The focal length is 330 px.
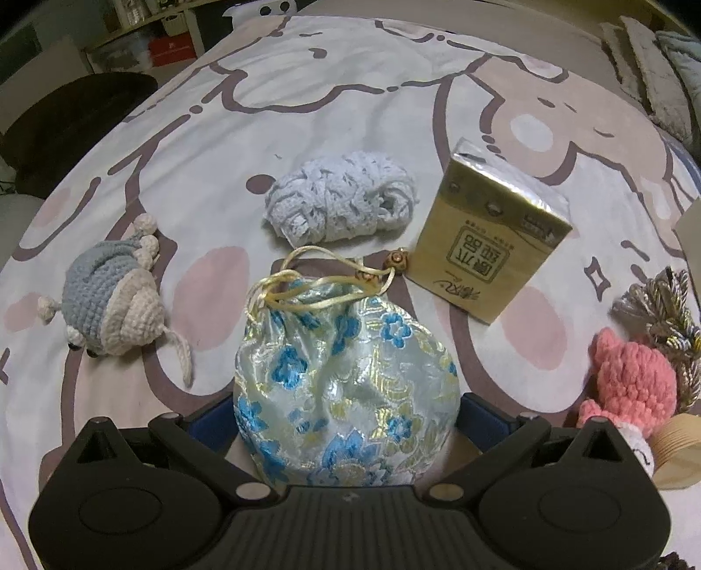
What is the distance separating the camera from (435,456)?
0.122 meters

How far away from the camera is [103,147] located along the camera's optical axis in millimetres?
215

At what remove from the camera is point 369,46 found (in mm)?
303

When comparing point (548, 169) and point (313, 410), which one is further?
point (548, 169)

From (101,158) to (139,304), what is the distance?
21.1 cm

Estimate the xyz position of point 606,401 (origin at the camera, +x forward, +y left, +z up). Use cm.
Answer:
(12.8, -13.2, -4.2)

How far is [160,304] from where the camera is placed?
0.461 ft

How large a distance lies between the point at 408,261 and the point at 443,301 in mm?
27

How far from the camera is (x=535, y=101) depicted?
263mm

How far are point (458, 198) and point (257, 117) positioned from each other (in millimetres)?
205

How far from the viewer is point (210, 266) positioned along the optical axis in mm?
167

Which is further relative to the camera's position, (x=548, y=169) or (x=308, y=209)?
(x=548, y=169)

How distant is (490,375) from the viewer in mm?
148

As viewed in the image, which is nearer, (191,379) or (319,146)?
(191,379)

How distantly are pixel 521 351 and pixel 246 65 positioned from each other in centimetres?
39.3

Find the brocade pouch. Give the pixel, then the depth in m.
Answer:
[346,386], 0.117 m

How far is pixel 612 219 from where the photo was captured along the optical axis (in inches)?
7.84

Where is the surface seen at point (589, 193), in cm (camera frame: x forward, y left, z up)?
(20.9, -20.5, 10.9)
